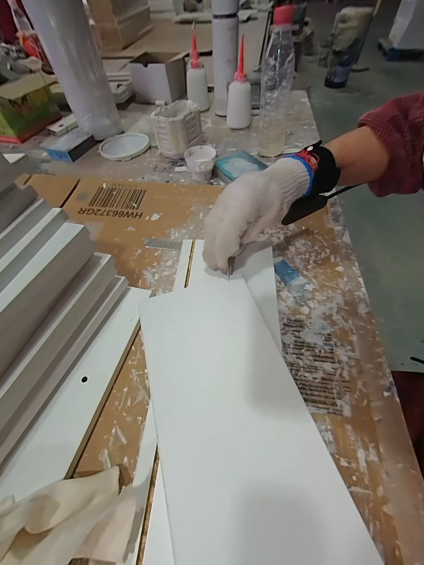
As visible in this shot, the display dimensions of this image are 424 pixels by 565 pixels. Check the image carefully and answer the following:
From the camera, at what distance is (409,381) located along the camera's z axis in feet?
1.088

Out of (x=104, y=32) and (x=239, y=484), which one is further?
(x=104, y=32)

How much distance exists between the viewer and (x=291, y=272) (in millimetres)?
323

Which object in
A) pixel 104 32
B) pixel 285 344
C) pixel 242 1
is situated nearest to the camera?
pixel 285 344

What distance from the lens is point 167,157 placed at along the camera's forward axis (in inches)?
21.83

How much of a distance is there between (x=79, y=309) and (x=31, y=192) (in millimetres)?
130

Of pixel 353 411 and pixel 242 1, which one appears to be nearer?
pixel 353 411

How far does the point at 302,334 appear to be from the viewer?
11.20 inches

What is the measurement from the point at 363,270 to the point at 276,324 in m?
1.313

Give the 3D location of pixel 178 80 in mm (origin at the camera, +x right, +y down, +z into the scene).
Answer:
(-102, -619, 713)

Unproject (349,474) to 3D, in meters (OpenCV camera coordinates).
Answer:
(0.123, 0.171, 0.208)

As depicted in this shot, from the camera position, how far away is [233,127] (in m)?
0.626

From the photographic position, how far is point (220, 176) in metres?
0.491

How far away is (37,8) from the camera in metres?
0.432

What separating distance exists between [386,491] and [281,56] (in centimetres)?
61.9

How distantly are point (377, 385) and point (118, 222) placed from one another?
0.443m

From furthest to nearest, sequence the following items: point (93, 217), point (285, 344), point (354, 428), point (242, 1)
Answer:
point (242, 1) > point (93, 217) > point (285, 344) > point (354, 428)

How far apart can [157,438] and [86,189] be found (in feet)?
1.551

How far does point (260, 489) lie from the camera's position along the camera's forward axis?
0.524 feet

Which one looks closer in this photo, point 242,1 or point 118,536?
point 118,536

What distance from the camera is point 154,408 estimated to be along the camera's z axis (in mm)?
191

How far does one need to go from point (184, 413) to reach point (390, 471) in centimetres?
19.8

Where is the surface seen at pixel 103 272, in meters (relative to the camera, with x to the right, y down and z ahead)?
(-0.128, -0.011, 0.275)
